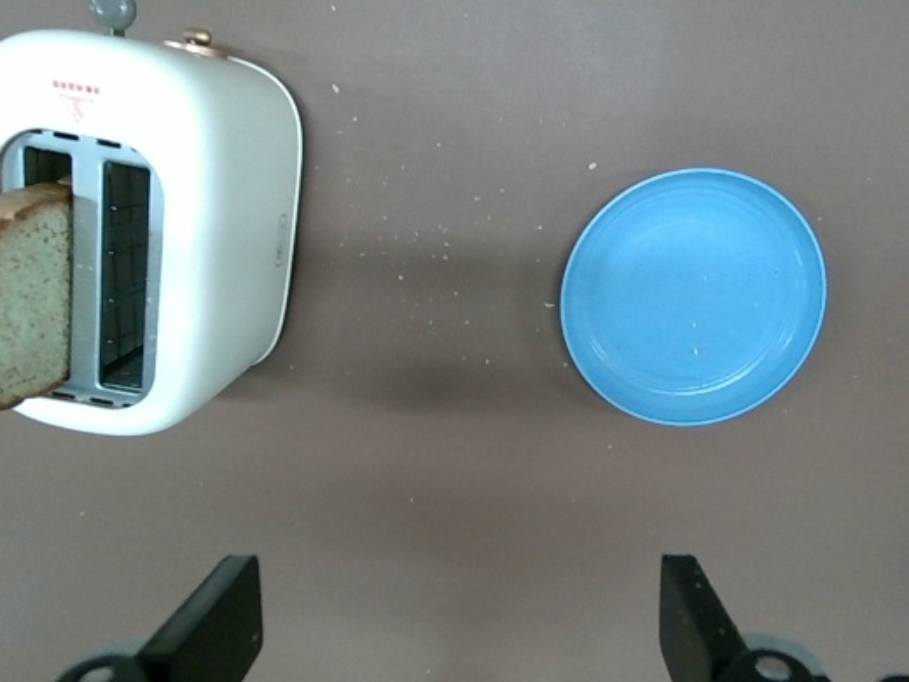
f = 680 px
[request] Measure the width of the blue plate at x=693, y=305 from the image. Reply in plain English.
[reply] The blue plate at x=693, y=305 is roughly 19.8 centimeters across.
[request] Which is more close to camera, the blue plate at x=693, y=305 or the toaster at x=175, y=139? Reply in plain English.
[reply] The blue plate at x=693, y=305 and the toaster at x=175, y=139 differ in depth, and the closer of them is the toaster.
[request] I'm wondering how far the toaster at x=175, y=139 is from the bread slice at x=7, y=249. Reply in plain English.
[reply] The toaster at x=175, y=139 lies at a distance from the bread slice at x=7, y=249 of about 9.4 centimeters.
